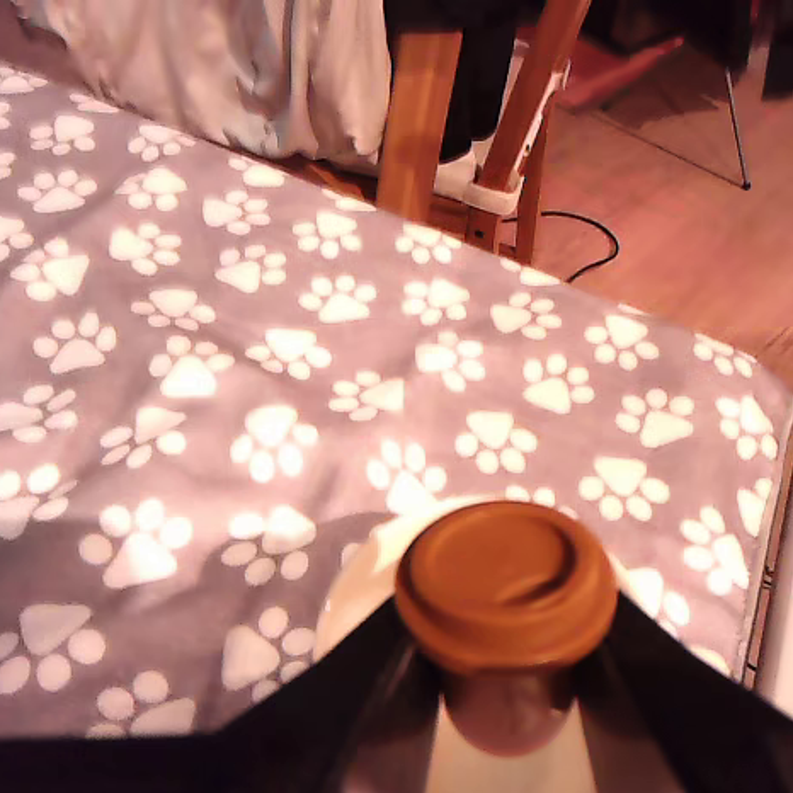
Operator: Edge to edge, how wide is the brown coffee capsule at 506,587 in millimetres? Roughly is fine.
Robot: 27
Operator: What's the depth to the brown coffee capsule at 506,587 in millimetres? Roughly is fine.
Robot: 103
